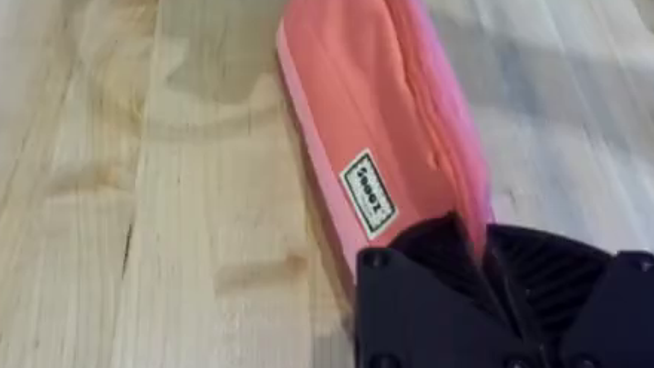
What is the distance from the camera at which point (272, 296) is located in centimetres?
27.3

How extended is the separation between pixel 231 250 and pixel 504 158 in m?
0.169

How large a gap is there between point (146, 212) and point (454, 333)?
209 millimetres

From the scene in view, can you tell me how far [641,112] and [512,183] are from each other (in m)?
0.112

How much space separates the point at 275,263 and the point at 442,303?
15.4cm

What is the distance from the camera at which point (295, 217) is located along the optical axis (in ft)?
0.970

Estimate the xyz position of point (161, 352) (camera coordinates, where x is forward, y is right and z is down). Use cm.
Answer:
(25.8, -7.7, 7.9)

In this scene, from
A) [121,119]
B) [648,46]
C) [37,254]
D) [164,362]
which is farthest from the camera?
[648,46]

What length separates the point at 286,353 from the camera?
259 mm

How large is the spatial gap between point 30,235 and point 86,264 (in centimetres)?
3.5

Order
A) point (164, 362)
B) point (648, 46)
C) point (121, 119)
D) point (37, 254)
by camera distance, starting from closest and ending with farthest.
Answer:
point (164, 362), point (37, 254), point (121, 119), point (648, 46)

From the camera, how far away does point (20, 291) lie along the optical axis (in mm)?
270

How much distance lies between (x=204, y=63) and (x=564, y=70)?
0.239 meters

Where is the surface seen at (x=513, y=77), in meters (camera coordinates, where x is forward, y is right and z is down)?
(0.355, 0.124, -0.071)

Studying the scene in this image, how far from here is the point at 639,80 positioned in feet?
1.179

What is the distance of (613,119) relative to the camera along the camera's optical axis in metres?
0.341

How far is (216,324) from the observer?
0.265 meters

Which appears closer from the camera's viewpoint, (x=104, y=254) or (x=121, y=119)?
(x=104, y=254)

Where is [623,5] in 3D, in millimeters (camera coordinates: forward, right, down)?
(397, 223, -135)

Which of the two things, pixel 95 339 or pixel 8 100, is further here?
pixel 8 100

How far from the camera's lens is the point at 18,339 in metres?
0.259

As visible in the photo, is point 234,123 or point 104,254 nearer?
point 104,254

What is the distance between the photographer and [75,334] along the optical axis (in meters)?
0.260
